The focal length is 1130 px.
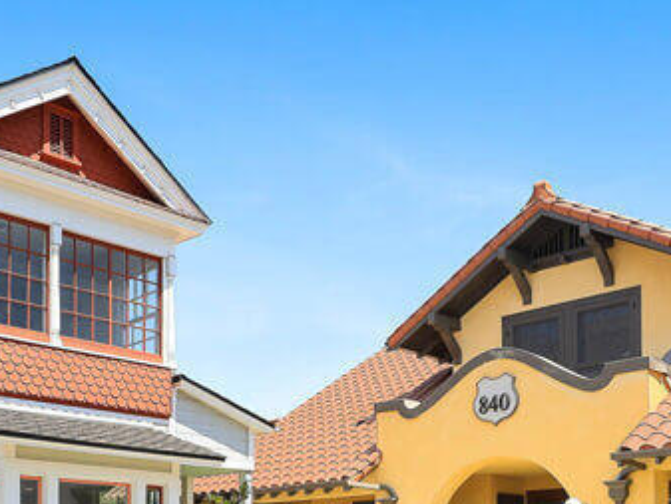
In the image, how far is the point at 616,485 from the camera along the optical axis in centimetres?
1562

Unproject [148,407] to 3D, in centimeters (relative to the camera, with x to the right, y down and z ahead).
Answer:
(-266, 220, 1579)

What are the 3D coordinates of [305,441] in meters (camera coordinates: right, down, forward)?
(-0.58, 3.67, 21.83)

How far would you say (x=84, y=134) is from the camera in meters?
16.1

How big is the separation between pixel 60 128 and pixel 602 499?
30.0ft

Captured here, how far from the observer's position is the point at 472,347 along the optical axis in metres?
19.8

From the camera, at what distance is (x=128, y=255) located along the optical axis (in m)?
16.2

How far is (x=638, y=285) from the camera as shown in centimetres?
1801

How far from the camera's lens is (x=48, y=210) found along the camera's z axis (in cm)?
1517

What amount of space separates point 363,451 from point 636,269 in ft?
18.0

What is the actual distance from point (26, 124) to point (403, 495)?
8.36 metres

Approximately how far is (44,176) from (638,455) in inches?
340

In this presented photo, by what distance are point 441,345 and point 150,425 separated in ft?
22.0

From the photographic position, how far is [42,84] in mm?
15413

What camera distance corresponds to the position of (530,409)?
55.6 feet

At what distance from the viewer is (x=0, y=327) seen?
14.5 metres

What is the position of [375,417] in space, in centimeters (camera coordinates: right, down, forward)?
(73, 311, 2131)
